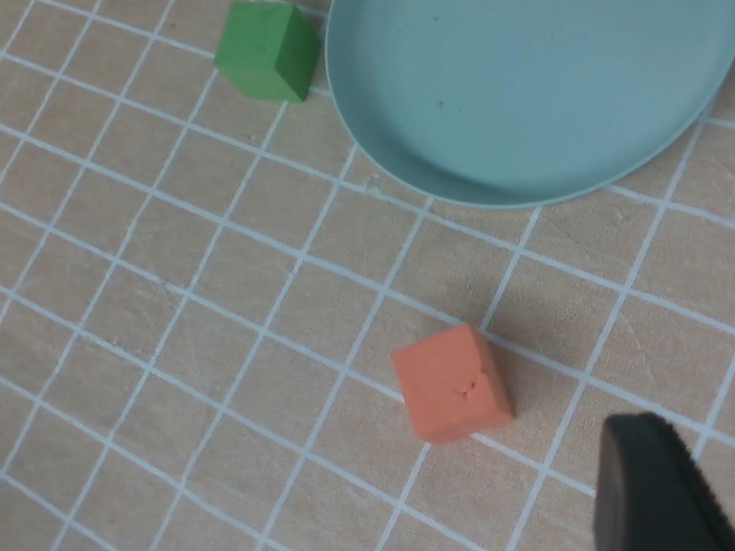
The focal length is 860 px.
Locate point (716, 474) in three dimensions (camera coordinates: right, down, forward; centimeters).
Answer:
(12.9, 7.4, 32.0)

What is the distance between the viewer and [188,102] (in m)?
0.46

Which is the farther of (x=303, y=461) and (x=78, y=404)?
(x=78, y=404)

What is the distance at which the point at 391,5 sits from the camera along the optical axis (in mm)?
427

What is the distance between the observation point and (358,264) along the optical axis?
39.7cm

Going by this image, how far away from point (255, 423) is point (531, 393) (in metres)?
0.13

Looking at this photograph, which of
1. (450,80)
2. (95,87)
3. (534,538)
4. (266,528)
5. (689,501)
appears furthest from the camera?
(95,87)

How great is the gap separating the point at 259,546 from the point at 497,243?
166 mm

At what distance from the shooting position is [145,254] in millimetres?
442

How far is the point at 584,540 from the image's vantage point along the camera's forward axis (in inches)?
13.00

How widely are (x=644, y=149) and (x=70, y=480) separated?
304 millimetres

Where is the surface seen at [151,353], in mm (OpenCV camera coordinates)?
(-105, 38, 423)

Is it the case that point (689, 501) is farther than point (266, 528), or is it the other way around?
point (266, 528)

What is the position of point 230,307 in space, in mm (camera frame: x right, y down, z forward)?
(-65, 16, 415)

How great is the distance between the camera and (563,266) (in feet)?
1.19

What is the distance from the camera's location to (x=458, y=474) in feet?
1.16

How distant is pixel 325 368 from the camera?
15.29 inches

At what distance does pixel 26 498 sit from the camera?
425 mm

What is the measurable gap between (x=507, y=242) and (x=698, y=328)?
86 millimetres

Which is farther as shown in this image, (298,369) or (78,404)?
(78,404)

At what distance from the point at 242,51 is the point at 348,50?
2.00 inches

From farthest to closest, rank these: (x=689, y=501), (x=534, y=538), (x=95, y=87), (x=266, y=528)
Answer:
(x=95, y=87)
(x=266, y=528)
(x=534, y=538)
(x=689, y=501)

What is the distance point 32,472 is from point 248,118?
0.670 ft
